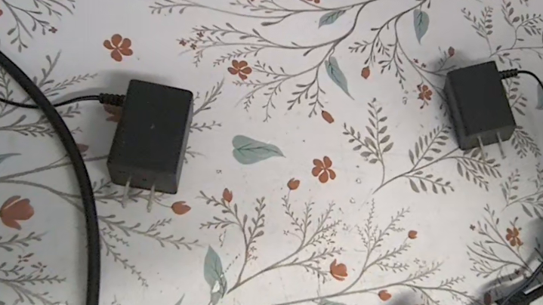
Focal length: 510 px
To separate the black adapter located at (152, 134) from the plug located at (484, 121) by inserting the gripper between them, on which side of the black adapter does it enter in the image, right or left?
right
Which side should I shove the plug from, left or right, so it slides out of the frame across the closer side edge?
left
